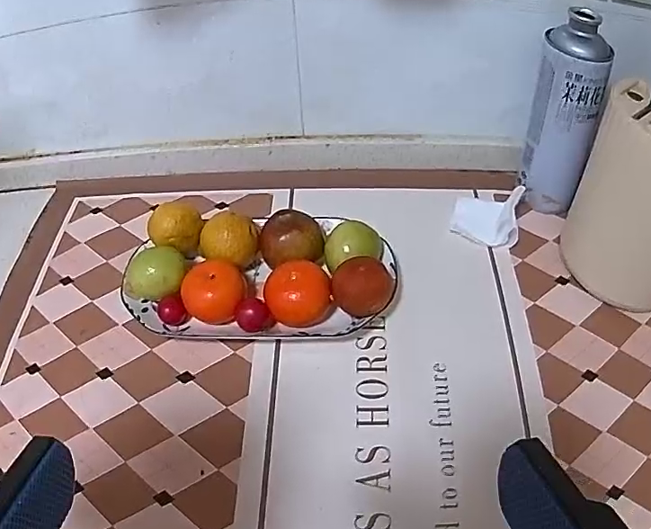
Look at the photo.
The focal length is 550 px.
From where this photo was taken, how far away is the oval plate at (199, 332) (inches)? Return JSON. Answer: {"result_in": 20.4}
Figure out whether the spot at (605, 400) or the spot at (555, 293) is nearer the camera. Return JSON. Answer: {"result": "spot at (605, 400)"}
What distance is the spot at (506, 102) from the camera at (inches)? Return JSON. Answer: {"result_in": 25.2}
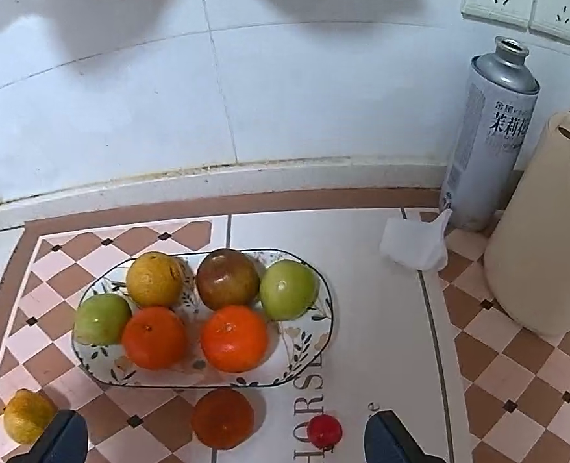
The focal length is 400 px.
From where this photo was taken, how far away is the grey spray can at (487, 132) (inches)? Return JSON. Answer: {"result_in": 15.2}
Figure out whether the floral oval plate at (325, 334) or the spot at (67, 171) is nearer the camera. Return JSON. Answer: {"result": "floral oval plate at (325, 334)"}
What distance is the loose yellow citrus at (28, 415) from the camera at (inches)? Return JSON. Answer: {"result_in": 11.8}
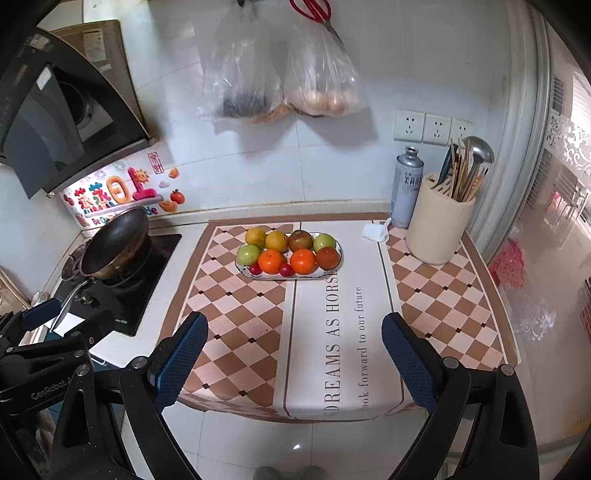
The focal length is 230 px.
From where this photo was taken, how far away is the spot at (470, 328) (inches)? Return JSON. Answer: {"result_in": 15.6}
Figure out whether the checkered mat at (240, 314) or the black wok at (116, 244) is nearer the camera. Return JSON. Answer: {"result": "checkered mat"}
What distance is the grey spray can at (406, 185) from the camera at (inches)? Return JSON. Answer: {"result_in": 21.6}
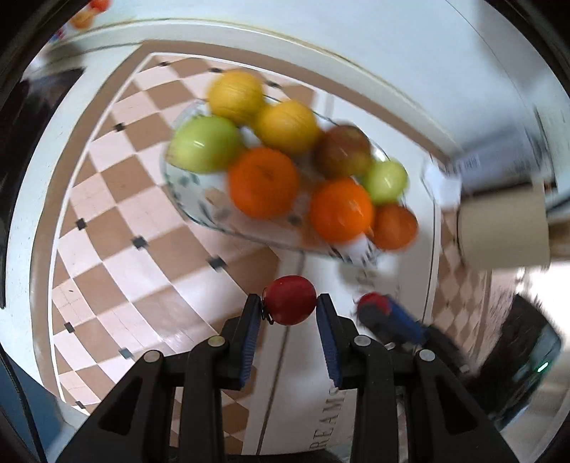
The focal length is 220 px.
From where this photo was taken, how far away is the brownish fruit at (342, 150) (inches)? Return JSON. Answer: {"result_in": 7.6}
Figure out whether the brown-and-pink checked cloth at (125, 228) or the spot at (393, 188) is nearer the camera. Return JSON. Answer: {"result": "brown-and-pink checked cloth at (125, 228)"}
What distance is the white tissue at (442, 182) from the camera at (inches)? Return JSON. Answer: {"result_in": 12.4}
